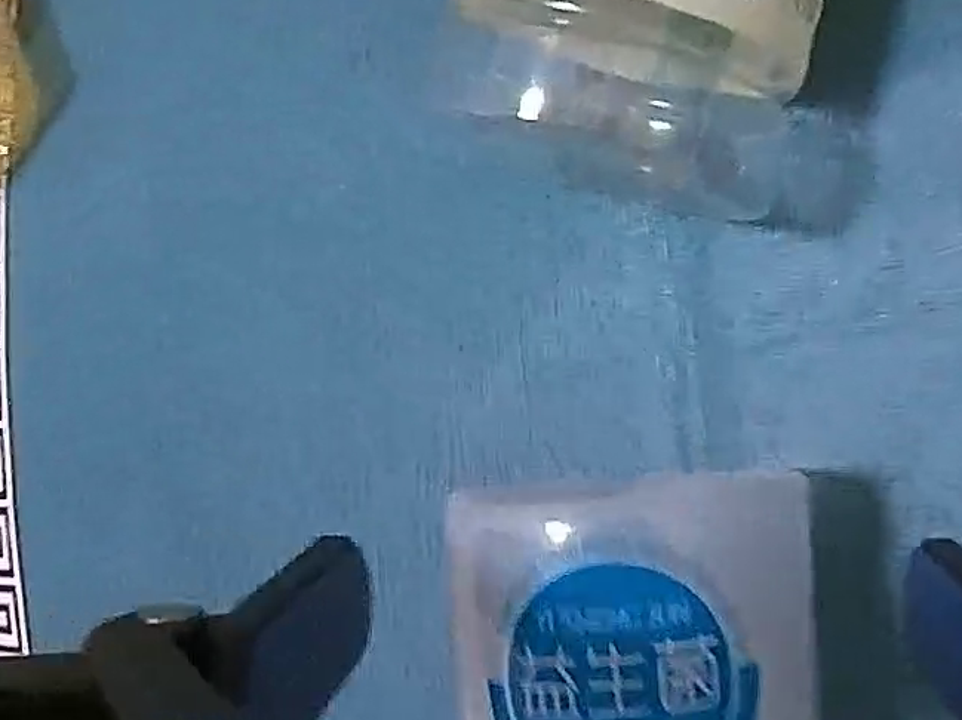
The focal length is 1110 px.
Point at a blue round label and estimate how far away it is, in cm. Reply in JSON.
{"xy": [624, 698], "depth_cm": 14.5}
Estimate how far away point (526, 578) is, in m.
0.150
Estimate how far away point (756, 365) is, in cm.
20.4
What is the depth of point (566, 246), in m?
0.223
